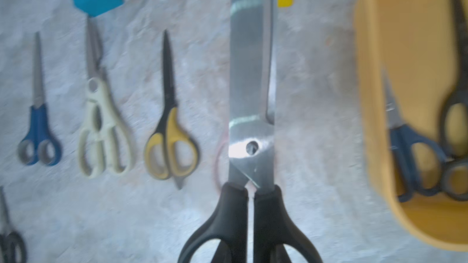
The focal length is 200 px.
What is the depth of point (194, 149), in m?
0.249
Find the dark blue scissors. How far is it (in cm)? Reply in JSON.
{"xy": [33, 152], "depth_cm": 28.8}
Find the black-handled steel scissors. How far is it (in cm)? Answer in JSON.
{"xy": [465, 96], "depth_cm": 18.7}
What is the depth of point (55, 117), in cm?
28.7
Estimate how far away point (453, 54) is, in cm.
20.0
